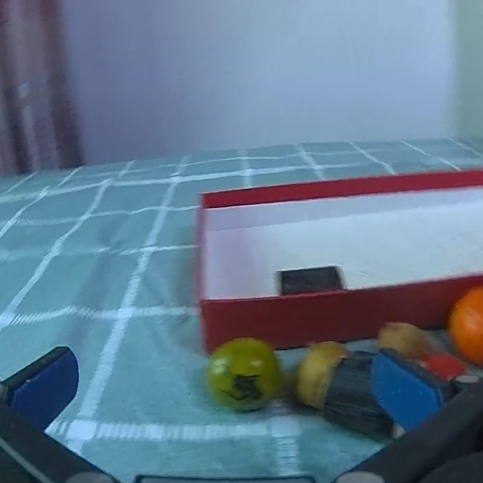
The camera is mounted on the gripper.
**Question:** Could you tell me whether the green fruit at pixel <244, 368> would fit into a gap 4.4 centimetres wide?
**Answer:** yep

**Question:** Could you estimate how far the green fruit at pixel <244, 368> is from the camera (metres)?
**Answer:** roughly 0.183 metres

